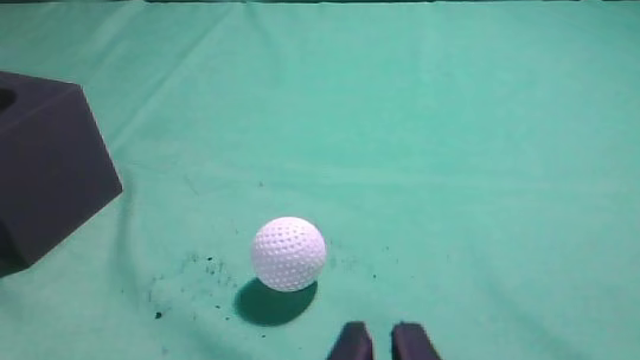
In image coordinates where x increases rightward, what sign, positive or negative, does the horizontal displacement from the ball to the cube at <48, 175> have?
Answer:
negative
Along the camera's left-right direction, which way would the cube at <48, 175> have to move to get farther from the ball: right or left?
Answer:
left
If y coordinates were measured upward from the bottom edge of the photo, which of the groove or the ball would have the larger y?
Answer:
the groove
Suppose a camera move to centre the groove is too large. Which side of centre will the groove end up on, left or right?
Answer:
right
